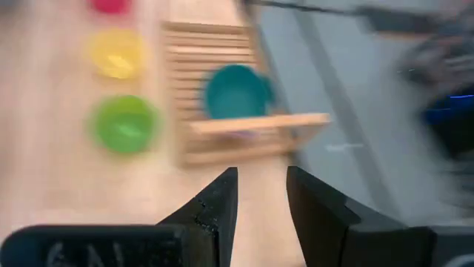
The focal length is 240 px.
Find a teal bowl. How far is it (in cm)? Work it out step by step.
Position in the image: (238, 97)
Edge pixels: (203, 92), (269, 89)
Size in the image = √((269 - 203)² + (92 - 89)²) = 66 px
Physical size ≈ 13.8 cm
Depth = focal length · physical size / size in the image = 240 · 13.8 / 66 = 50.2 cm
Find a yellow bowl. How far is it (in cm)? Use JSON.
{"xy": [115, 47], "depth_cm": 55.4}
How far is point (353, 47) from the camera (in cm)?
226.4
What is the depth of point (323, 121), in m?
0.419
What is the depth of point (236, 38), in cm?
67.4
